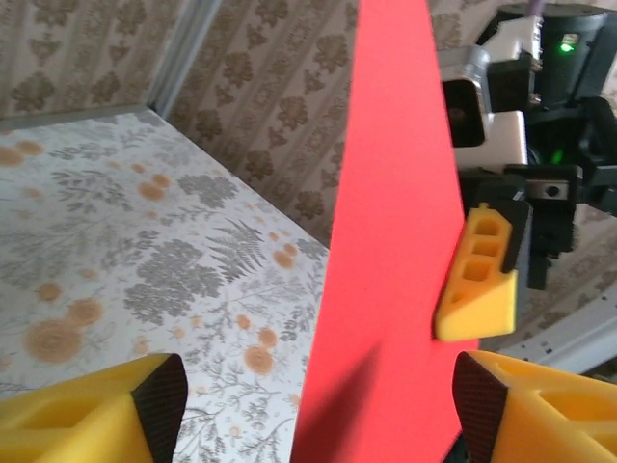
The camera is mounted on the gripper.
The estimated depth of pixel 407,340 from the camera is 13.9 cm.
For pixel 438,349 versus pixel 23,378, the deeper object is pixel 23,378.
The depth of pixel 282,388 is 45.8 cm.
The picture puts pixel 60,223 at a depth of 44.0 cm.
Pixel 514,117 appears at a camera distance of 17.9 cm.
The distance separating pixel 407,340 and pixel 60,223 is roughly 45.2 cm.
